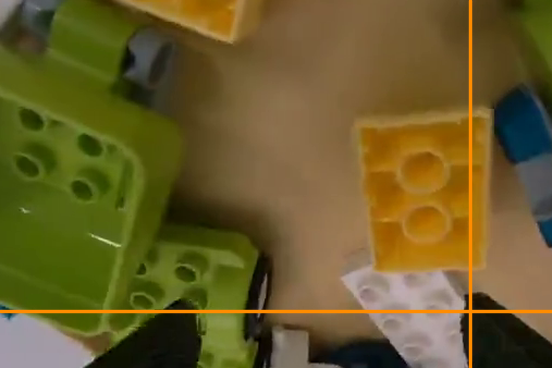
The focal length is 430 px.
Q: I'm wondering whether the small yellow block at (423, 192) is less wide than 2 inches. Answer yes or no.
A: yes
